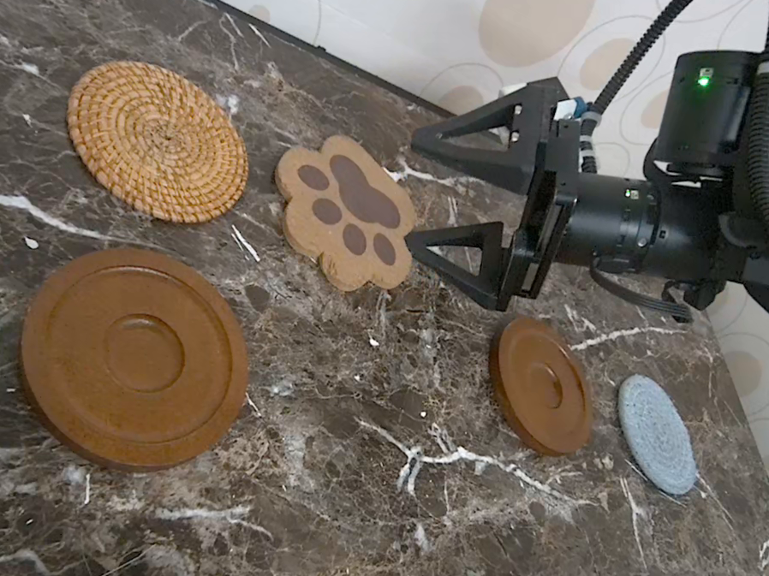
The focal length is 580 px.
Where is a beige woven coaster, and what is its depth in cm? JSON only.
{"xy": [157, 141], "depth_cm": 34.6}
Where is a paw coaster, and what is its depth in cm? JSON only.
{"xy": [352, 216], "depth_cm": 41.6}
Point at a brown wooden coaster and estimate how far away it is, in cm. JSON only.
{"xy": [135, 347], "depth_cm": 29.0}
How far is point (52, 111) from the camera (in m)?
0.320
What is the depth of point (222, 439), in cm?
30.5
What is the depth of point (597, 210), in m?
0.358
